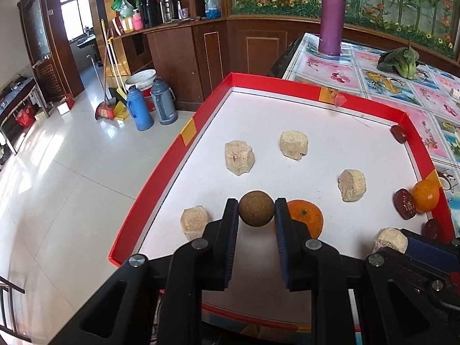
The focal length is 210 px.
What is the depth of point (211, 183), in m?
0.177
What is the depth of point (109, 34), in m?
1.269
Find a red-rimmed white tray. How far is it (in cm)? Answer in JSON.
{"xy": [327, 93], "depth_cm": 25.9}
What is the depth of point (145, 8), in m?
1.066
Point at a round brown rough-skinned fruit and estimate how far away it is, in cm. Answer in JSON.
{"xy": [256, 208], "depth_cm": 10.9}
